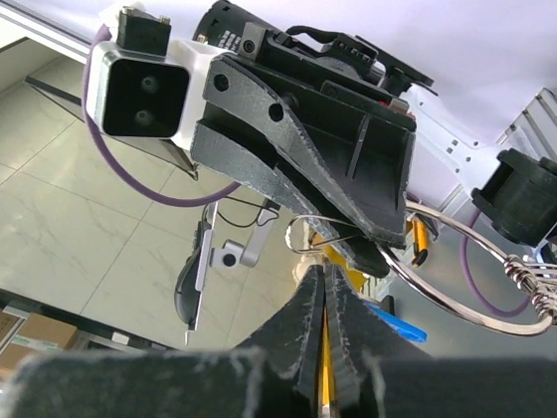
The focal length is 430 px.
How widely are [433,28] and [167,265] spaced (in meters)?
2.365

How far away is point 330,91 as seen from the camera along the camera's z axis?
0.693 ft

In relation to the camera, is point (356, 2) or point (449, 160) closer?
point (449, 160)

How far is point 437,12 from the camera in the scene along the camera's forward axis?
600 mm

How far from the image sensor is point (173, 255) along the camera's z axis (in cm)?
277.3

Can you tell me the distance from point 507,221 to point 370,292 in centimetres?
57.8

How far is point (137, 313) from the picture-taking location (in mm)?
2480

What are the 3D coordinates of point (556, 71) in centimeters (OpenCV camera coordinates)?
(42.9, -21.4, 61.7)

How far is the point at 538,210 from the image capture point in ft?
1.283

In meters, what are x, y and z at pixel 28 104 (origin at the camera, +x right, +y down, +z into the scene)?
(-1.720, -0.726, 3.206)

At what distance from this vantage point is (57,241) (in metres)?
2.623

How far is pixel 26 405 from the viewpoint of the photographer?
33 mm

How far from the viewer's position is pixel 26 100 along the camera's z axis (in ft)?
10.588

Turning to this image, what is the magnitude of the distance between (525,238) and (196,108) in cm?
34.0

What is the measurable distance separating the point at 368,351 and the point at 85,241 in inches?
111.92

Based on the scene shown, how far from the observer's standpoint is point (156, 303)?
254.9 centimetres

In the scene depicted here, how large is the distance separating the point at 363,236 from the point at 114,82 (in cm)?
14.6

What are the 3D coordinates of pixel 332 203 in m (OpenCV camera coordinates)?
(0.023, -0.002, 0.177)

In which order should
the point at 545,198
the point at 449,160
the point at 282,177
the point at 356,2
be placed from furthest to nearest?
the point at 356,2 → the point at 449,160 → the point at 545,198 → the point at 282,177

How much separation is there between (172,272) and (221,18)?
8.344 feet

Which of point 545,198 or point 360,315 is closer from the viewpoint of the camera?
point 360,315

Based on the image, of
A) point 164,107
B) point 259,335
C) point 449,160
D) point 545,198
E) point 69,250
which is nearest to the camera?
point 259,335

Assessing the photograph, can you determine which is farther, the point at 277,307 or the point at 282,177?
the point at 277,307
